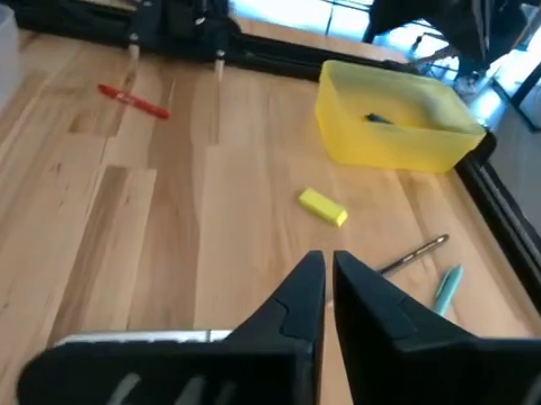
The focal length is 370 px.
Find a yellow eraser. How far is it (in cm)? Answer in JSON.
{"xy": [315, 201], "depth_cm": 36.5}
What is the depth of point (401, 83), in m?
0.495
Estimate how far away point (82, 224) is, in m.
0.287
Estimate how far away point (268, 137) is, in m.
0.424
